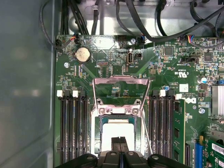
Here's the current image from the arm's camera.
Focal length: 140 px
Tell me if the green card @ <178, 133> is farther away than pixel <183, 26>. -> nope
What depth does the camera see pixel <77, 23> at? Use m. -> 0.211 metres
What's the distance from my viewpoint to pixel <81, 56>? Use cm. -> 19.4 centimetres
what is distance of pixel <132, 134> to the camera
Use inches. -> 7.5 inches
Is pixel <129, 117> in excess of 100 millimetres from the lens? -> yep
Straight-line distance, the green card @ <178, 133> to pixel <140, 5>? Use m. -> 0.193 metres
